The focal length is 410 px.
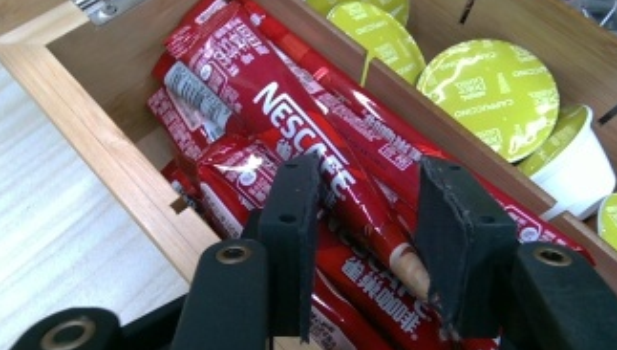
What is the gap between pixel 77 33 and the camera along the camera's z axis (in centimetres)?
13.0

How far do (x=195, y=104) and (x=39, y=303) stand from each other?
0.101 metres

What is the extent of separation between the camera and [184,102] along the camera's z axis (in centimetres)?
15.7

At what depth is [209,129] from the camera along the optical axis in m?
0.151

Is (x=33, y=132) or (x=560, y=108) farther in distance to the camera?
(x=33, y=132)

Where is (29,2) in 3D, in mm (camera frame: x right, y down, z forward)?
(-84, -52, 129)

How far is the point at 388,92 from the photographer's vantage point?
0.129m

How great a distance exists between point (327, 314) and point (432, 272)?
0.029 metres

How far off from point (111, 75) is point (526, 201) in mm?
142

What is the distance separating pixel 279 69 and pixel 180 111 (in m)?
0.053

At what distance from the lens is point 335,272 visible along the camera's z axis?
0.104m

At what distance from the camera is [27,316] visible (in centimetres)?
16.5

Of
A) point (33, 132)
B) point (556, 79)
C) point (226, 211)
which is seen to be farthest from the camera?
point (33, 132)

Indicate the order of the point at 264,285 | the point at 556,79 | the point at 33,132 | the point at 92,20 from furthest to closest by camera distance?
the point at 33,132 → the point at 556,79 → the point at 92,20 → the point at 264,285

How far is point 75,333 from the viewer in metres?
0.058

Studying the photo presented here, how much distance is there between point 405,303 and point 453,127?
0.052 meters

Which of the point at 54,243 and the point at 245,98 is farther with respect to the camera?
the point at 54,243

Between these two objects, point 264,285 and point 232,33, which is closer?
point 264,285

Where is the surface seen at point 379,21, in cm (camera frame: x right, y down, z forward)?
(3.0, -6.5, 17.3)

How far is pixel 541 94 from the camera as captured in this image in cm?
15.3

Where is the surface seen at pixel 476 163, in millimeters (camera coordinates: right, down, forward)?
(49, -3, 118)

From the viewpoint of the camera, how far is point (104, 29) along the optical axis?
5.33 inches
